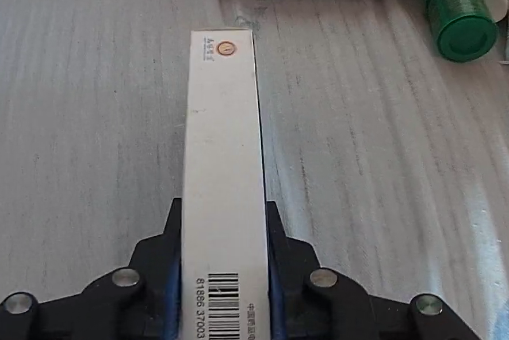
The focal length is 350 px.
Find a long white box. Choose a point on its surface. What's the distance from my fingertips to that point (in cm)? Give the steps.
Where the fingertips would meet: at (219, 213), depth ≈ 13.1 cm
Long white box: at (225, 226), depth ≈ 9.2 cm
Ahead = object depth − fingertip depth = 9.2 − 13.1 = -3.9 cm
Right of the fingertips ≈ 0.2 cm
Down from the fingertips ≈ -0.6 cm
Distance = √(ahead² + right² + down²) = √((-3.9)² + 0.2² + (-0.6)²) = 4.0 cm
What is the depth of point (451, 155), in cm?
14.9
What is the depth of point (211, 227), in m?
0.092
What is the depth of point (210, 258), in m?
0.088
